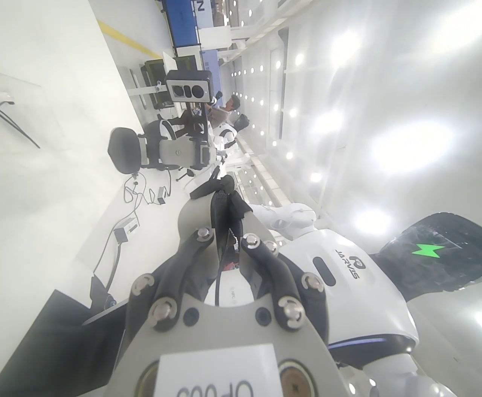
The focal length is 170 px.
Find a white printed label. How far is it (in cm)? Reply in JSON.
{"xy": [246, 371], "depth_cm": 4.6}
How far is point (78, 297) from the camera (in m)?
0.586
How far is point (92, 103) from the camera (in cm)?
41.7
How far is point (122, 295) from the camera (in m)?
1.290
